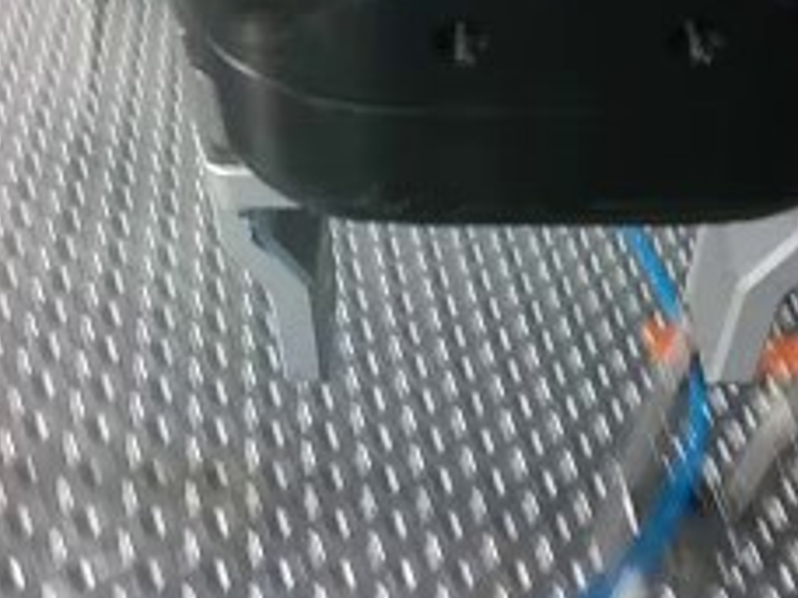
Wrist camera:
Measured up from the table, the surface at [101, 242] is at 0.0cm.
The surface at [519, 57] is 24.6cm above the table.
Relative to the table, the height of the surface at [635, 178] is 23.5cm.
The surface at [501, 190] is 23.1cm above the table.
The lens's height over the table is 28.3cm.
